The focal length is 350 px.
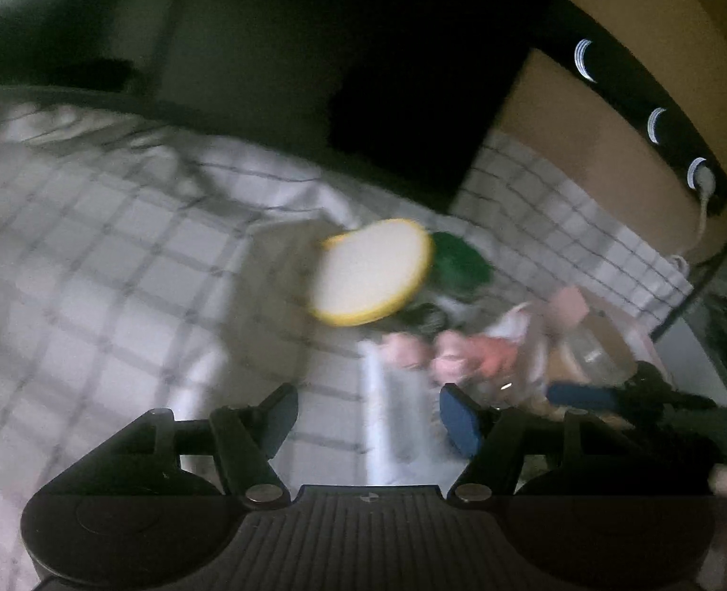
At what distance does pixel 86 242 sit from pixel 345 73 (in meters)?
0.237

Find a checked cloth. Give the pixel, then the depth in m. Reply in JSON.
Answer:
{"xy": [105, 275], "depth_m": 0.185}

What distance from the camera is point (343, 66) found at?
24.6 cm

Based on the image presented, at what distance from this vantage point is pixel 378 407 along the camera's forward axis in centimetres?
23.2

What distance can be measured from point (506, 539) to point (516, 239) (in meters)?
0.449

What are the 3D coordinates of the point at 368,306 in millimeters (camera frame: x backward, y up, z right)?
(-251, -8, 3)

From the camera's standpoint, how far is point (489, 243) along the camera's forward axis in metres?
0.411

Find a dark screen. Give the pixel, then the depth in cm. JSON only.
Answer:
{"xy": [400, 85], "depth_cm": 25.4}

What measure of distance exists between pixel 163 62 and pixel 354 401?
33.7cm

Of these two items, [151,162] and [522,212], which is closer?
[151,162]

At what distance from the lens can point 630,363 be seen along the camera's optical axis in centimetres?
24.4

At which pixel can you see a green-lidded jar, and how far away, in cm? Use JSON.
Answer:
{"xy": [459, 264], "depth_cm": 27.7}

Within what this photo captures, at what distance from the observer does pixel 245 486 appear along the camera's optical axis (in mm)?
61

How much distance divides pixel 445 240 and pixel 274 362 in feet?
0.555

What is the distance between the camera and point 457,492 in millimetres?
59

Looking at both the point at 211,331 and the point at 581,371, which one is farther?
the point at 581,371

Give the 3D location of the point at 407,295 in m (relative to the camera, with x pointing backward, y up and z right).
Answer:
(-0.247, 0.000, 0.031)

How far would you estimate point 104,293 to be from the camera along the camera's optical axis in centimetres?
17.8

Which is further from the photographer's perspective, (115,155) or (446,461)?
(115,155)

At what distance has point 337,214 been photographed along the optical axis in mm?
368
